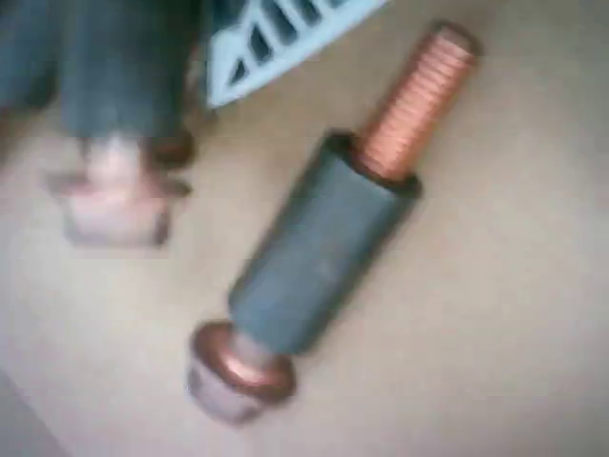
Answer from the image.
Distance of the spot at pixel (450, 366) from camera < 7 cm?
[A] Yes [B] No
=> B
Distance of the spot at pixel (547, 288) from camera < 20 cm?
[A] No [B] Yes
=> B
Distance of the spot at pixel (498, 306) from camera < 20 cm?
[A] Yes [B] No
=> A
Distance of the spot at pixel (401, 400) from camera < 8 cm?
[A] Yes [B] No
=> B
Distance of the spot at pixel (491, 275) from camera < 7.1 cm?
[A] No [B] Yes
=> A
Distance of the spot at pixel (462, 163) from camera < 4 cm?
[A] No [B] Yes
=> A
